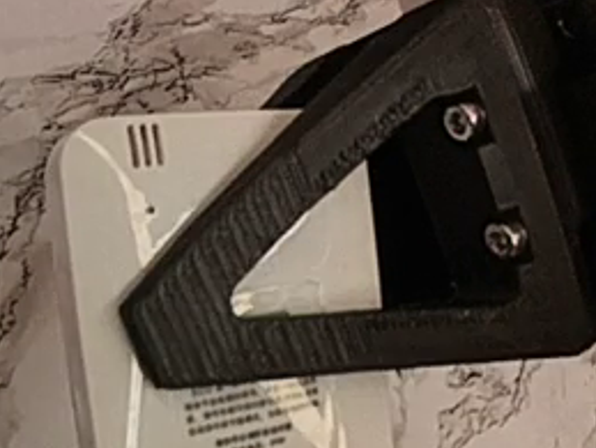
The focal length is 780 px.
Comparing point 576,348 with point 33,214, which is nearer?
point 576,348

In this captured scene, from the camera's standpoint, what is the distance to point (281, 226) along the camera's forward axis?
118mm

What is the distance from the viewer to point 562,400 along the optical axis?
0.358m

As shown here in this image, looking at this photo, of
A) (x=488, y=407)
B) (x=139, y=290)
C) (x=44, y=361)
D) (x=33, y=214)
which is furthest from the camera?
(x=488, y=407)

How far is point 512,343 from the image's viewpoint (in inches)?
5.02

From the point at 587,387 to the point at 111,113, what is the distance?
26.8cm

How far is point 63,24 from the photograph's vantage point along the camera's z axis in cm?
37.6

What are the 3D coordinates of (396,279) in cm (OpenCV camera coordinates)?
(1.9, 1.0, 14.9)

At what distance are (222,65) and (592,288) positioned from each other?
29.6 cm

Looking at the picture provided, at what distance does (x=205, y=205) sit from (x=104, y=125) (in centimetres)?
2.0

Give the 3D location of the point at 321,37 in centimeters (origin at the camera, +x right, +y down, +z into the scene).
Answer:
(1.4, -10.7, 44.0)

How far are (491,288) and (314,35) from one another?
329mm

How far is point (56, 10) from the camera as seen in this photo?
381 mm

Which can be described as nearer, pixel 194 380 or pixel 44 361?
pixel 194 380

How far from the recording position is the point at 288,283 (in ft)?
0.412

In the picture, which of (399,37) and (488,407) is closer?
(399,37)

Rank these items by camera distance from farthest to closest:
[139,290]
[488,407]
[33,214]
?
[488,407], [33,214], [139,290]

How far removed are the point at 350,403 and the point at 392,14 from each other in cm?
38.9

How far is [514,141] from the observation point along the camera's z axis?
12.6cm

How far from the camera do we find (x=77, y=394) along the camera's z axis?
11.2 cm

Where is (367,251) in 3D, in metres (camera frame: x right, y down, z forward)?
(0.012, 0.005, 0.134)

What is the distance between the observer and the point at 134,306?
4.35 inches

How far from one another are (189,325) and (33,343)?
0.614 ft
